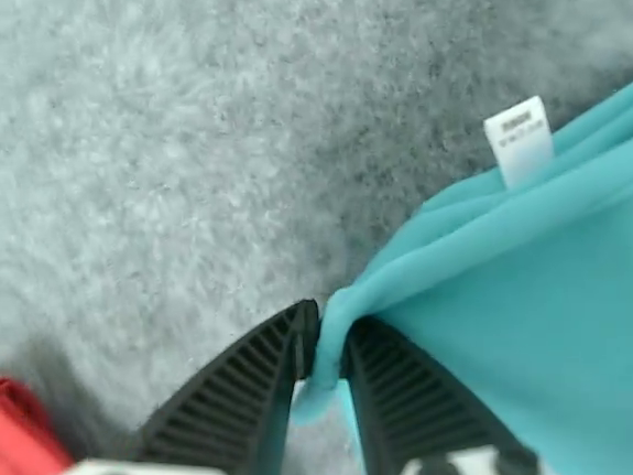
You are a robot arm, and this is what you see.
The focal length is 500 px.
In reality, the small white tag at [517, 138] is 1.4cm wide.
